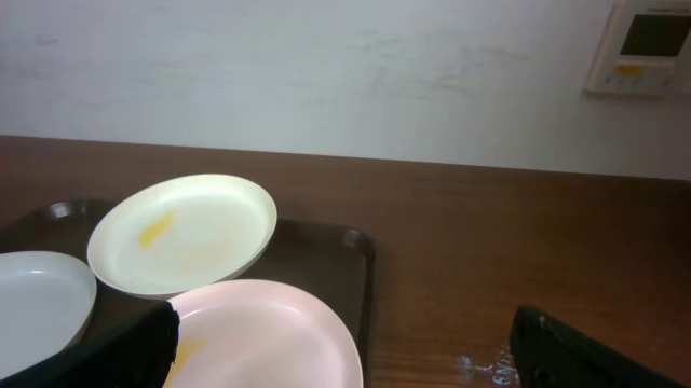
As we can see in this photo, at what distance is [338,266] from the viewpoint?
36.9cm

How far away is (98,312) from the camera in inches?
12.02

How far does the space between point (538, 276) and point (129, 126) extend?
2.248 feet

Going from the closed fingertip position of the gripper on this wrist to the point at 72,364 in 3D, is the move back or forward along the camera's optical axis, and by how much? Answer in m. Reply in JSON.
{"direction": "back", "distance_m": 0.034}

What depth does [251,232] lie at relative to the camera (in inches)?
15.56

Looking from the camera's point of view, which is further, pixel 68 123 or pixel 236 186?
pixel 68 123

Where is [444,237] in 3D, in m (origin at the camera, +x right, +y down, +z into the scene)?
(0.123, 0.055, 0.423)

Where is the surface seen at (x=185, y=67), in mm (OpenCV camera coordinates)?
(-260, -207, 575)

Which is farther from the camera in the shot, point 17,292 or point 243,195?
point 243,195

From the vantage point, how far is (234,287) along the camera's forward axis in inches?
12.24

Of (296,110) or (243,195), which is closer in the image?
(243,195)

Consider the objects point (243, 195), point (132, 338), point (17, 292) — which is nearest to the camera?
point (132, 338)

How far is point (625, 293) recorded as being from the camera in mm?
352

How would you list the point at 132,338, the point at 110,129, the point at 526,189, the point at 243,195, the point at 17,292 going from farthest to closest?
the point at 110,129 → the point at 526,189 → the point at 243,195 → the point at 17,292 → the point at 132,338

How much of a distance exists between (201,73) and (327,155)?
25.1 cm

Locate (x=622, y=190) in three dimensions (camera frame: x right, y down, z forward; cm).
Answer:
(44.8, -0.4, 55.4)

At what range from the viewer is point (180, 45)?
55.9 centimetres

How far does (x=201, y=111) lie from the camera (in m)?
0.61

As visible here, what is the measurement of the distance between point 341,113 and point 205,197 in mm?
271

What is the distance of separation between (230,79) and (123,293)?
0.38 metres

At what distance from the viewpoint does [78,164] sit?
565 millimetres

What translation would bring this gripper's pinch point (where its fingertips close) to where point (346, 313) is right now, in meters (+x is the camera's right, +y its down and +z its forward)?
(0.004, 0.074, 0.221)

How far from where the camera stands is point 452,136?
0.60 m

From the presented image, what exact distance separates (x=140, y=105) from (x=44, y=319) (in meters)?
0.42

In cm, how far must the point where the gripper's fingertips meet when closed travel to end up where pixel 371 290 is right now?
25.0

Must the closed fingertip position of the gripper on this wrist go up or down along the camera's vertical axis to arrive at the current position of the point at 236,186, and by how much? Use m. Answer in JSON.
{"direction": "up", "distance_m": 0.042}

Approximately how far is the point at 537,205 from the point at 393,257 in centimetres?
25.6
